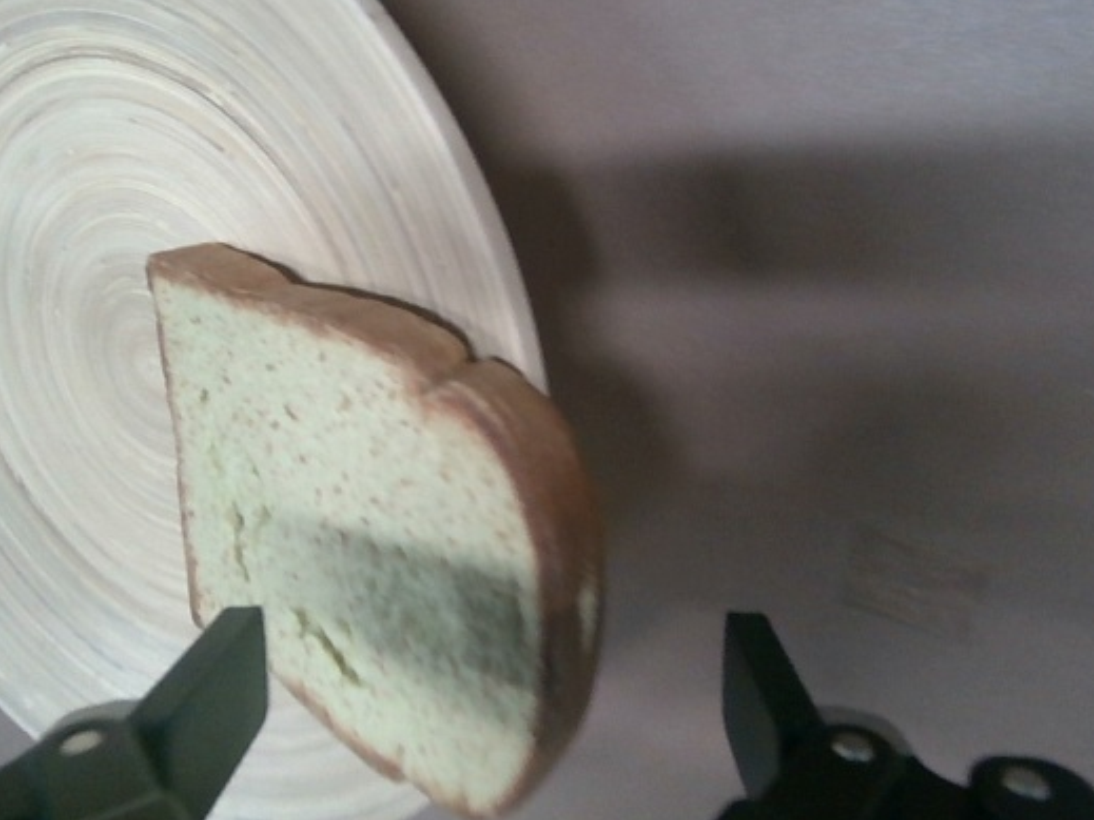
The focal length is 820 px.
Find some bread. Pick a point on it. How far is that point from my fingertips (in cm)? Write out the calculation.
Where the fingertips would meet: pixel (504, 635), depth ≈ 16.4 cm
Bread: pixel (361, 525), depth ≈ 17.3 cm
Forward = object depth - fingertip depth = 17.3 - 16.4 = 0.9 cm
Right of the fingertips ≈ -3.1 cm
Down from the fingertips ≈ -2.0 cm
Distance = sqrt(forward^2 + right^2 + down^2) = sqrt(0.9^2 + (-3.1)^2 + (-2.0)^2) = 3.8 cm
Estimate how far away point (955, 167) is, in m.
0.160
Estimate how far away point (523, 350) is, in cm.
15.7
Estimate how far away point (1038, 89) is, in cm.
15.1
